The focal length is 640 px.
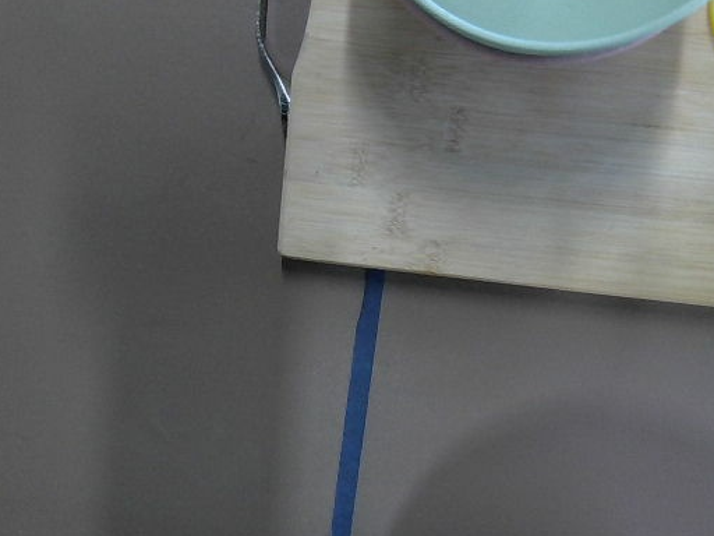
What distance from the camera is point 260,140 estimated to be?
294 mm

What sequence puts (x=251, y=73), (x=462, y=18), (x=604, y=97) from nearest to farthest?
1. (x=462, y=18)
2. (x=604, y=97)
3. (x=251, y=73)

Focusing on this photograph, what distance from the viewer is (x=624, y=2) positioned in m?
0.217

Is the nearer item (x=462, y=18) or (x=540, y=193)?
(x=462, y=18)

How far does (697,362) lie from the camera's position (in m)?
0.293

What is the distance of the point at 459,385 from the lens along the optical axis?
0.987 feet

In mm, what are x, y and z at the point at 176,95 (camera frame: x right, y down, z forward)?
(-82, -78, 294)

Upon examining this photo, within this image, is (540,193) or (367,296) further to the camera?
(367,296)

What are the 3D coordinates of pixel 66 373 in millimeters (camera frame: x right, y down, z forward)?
(-139, 51, 312)

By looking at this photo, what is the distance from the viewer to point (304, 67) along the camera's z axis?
0.276 m

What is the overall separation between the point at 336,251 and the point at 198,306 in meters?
0.073

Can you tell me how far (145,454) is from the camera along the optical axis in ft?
1.031

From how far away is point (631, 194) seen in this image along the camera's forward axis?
273mm

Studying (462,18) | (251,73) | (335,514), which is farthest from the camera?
(335,514)

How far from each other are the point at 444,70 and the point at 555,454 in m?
0.183

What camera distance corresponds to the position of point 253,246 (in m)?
0.300

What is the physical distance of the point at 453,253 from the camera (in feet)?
0.922

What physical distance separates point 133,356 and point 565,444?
209 mm

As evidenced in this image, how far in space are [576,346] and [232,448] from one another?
170 millimetres

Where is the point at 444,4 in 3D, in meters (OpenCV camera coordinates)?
(0.029, -0.088, 0.215)

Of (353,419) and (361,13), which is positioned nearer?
(361,13)

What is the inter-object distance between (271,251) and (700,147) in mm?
192

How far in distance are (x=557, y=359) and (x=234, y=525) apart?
0.573ft
